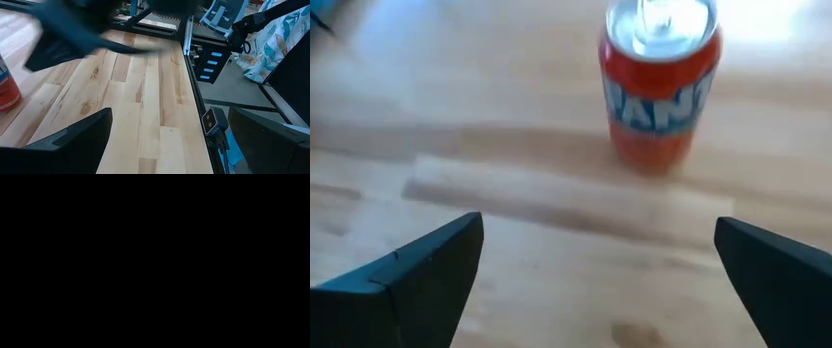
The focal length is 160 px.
Project the fingertip-to-can at column 7, row 89 vector onto the approach axis: how long is it? Give it in meters. Digits only.
Answer: 0.155
To center the gripper on the can at column 7, row 89, go left or right?
Answer: left
